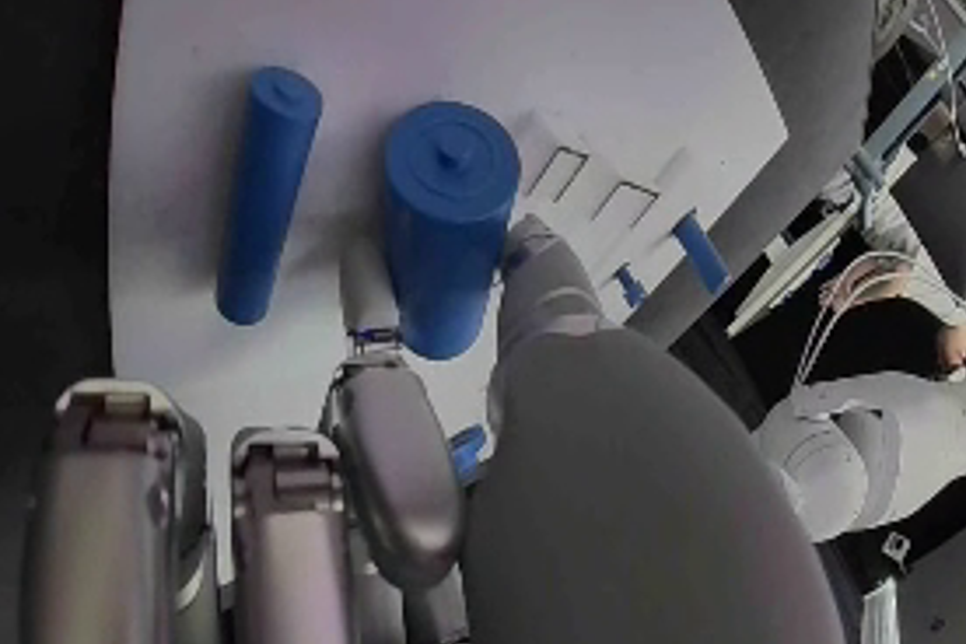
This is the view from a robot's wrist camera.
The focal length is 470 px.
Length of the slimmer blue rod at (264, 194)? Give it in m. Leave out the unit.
0.050

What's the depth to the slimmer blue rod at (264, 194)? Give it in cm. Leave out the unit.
8.5

